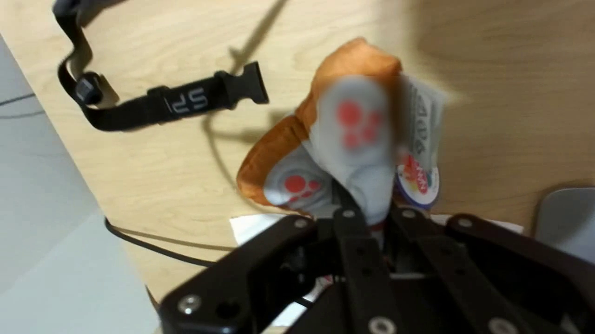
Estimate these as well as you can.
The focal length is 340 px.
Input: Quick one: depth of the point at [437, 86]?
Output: 0.259 m
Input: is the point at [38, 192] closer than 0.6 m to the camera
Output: no
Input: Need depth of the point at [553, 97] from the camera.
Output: 0.245 m
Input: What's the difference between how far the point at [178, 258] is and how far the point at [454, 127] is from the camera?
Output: 0.162 m
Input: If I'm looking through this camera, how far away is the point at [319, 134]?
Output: 0.141 m
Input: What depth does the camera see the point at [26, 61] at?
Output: 0.324 m
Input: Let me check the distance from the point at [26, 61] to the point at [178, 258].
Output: 0.266 m
